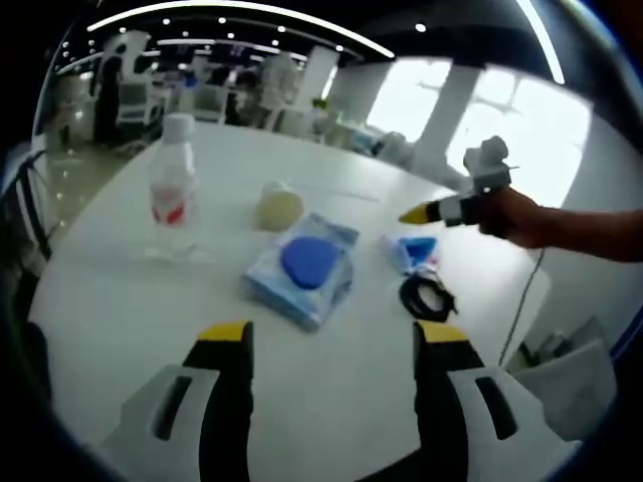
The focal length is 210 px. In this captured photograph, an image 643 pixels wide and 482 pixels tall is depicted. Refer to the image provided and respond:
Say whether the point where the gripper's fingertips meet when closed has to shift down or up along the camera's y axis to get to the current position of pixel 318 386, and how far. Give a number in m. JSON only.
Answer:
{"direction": "down", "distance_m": 0.095}

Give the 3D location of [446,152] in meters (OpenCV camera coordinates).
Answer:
(1.577, -1.134, 2.416)

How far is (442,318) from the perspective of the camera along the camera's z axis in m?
0.296

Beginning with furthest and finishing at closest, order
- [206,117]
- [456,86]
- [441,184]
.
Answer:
[456,86], [206,117], [441,184]

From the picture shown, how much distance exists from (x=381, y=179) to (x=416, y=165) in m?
0.768

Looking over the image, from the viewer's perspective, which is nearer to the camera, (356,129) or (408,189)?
(408,189)

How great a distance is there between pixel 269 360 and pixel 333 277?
14.9cm

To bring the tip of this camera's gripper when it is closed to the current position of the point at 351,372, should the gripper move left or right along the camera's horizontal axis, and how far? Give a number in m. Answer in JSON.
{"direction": "right", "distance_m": 0.025}

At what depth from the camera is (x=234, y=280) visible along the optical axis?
9.31 inches

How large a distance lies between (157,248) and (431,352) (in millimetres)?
310

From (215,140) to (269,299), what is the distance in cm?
66.1

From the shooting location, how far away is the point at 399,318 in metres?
0.279

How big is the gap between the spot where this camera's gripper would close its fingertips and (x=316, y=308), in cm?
12.3

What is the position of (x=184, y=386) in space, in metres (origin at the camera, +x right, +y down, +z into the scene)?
(-0.053, 0.054, 0.049)

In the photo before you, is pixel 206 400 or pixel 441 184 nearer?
pixel 206 400

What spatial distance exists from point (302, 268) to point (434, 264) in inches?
12.15

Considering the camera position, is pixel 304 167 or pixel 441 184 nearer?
pixel 304 167

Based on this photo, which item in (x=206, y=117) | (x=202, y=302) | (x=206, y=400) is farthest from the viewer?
(x=206, y=117)

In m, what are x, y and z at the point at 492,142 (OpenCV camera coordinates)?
(0.214, -0.123, 0.199)

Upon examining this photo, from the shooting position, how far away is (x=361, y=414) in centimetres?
15.3

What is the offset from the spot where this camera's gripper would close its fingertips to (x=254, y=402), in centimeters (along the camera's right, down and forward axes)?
(-6.3, 9.5, 1.1)

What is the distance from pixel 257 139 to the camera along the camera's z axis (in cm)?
77.5

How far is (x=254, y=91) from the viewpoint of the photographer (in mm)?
2000

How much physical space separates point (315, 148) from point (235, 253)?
0.796m

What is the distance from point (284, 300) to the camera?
222mm

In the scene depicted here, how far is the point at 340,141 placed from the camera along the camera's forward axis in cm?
281.0

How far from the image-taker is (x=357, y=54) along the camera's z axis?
12.418ft
